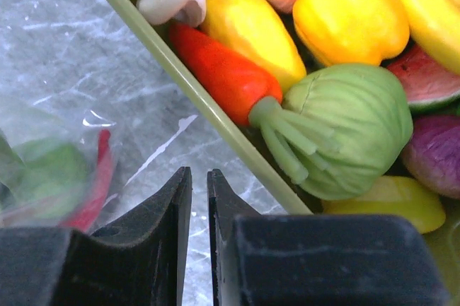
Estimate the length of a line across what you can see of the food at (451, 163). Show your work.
Physical span ≈ 6.1 cm
Edge pixels: (451, 197), (453, 115)
Apparent span = √((453 − 451)² + (197 − 115)²) = 82 px
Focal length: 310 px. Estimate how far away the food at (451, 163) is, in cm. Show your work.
Depth = focal length × physical span ÷ apparent span = 310 × 6.1 ÷ 82 = 23.1 cm
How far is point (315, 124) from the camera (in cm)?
18.1
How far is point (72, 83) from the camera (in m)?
0.32
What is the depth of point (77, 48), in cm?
31.7
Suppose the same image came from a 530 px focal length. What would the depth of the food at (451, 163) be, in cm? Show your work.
Depth = focal length × physical span ÷ apparent span = 530 × 6.1 ÷ 82 = 39.4 cm
